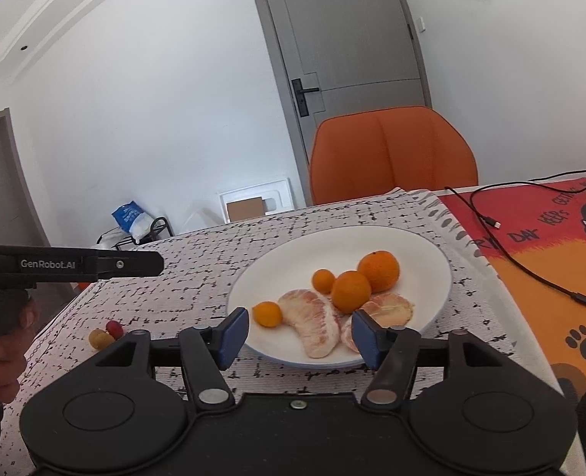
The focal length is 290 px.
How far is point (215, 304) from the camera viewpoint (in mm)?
325

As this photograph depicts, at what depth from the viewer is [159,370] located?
0.239 m

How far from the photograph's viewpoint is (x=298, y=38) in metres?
1.372

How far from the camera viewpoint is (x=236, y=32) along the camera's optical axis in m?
1.379

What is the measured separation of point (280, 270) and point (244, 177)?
5.079ft

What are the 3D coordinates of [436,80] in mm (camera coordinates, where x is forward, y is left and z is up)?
(1266, -789, 878)

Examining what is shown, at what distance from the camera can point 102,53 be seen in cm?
142.4

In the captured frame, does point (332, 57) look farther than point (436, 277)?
Yes

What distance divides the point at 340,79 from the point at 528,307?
160.3cm

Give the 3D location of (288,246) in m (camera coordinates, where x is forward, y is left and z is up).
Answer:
(0.337, 0.006, -0.009)

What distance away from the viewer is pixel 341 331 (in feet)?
0.714

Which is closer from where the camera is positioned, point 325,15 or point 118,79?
point 325,15

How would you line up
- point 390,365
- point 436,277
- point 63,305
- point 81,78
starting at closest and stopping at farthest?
point 390,365 → point 436,277 → point 81,78 → point 63,305

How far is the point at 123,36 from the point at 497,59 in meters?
2.202

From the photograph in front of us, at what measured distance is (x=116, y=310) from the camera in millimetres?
353

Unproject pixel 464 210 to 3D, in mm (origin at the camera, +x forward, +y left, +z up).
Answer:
(391, -268, 45)

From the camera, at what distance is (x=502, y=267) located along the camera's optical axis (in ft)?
0.833

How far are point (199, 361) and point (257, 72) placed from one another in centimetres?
175.2

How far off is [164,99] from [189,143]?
36.4cm

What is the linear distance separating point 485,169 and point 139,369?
136.7cm

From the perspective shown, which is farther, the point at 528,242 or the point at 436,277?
the point at 528,242

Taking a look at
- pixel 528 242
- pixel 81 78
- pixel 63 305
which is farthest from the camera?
pixel 63 305

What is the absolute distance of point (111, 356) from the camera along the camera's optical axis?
6.8 centimetres
